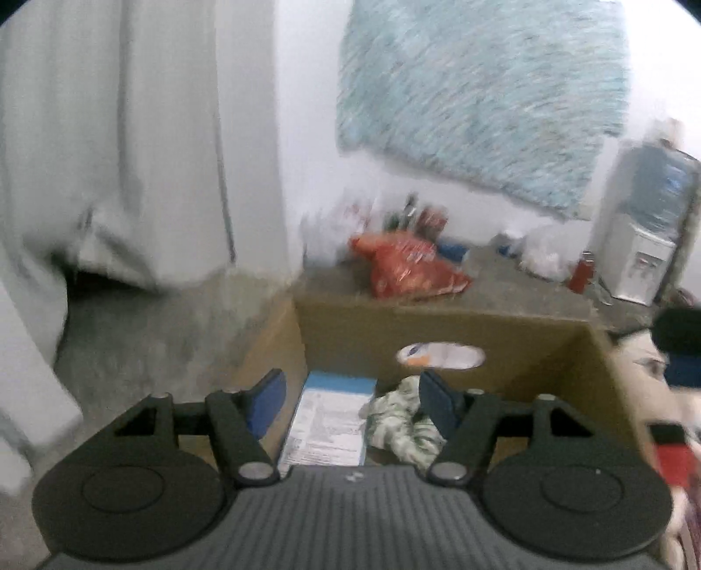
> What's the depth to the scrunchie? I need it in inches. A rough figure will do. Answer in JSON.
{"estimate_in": 10}
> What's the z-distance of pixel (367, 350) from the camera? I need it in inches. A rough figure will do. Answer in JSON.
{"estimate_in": 12}
